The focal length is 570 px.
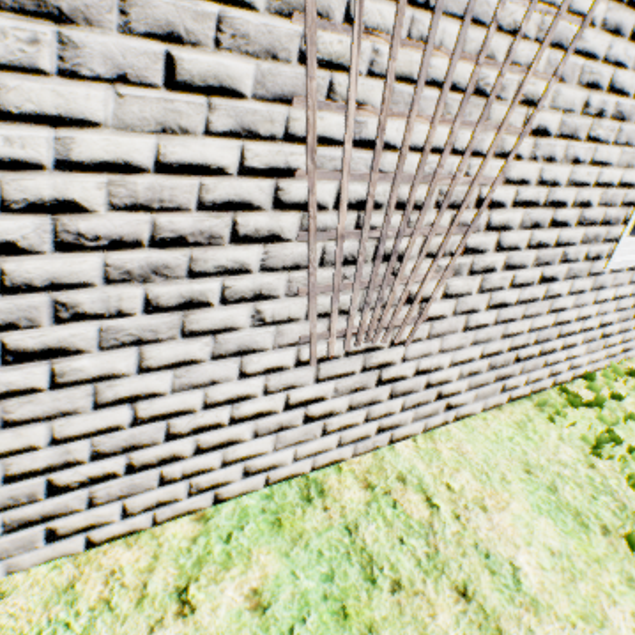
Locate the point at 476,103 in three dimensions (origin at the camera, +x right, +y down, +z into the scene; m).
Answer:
(0.62, -0.83, 2.08)

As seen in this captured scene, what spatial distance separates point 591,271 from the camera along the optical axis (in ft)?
11.0

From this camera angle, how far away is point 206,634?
2066mm

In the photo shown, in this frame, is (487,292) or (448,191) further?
(487,292)

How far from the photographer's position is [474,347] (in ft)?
10.1

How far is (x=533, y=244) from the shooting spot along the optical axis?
2.84 m

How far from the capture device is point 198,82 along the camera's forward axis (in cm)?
150

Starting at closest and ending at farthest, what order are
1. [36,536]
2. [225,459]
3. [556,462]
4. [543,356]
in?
[36,536]
[225,459]
[556,462]
[543,356]

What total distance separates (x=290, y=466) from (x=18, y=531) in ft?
3.65

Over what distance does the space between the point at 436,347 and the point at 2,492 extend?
1.90 metres

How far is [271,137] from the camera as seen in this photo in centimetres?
170

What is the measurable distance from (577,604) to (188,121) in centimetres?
248

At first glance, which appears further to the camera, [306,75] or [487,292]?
[487,292]

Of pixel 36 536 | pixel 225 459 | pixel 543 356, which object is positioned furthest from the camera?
pixel 543 356

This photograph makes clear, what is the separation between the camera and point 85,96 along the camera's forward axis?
4.52 feet

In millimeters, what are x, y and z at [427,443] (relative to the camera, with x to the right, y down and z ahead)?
(632, 699, 3239)

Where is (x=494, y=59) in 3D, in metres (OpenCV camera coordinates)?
(0.66, -0.97, 2.00)

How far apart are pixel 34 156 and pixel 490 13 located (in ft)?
5.05

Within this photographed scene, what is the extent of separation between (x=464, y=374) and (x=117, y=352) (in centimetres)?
198

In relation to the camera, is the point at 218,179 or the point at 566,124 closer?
the point at 218,179

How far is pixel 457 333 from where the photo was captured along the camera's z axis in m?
2.90

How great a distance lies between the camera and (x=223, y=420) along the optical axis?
7.52 feet

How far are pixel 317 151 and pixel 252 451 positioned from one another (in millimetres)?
1336
